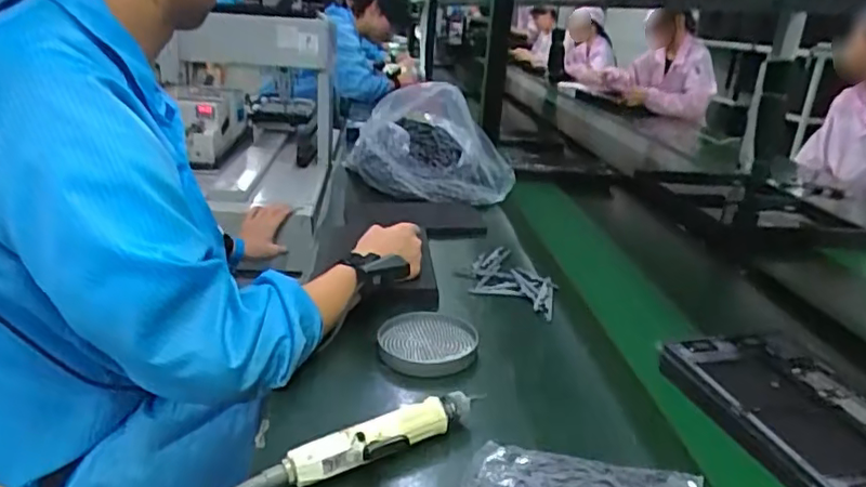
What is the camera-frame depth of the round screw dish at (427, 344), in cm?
72.0
